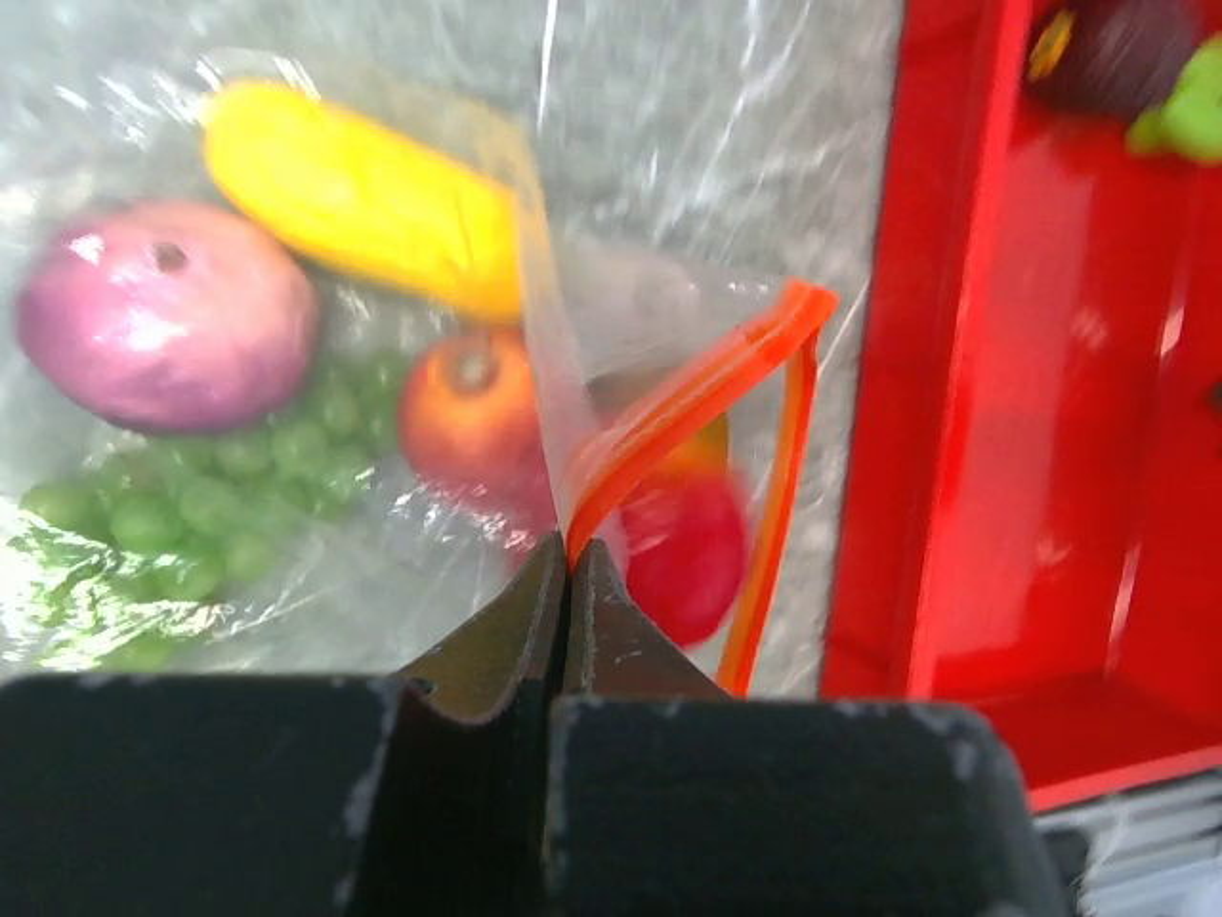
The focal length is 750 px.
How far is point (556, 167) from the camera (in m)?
0.304
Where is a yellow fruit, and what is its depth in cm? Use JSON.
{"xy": [375, 205], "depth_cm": 22.1}
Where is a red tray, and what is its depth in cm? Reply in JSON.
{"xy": [1028, 577], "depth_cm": 46.1}
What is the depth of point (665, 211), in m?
0.326
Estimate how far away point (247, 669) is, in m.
0.285
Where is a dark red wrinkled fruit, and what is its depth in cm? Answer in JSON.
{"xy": [1100, 56], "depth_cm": 35.0}
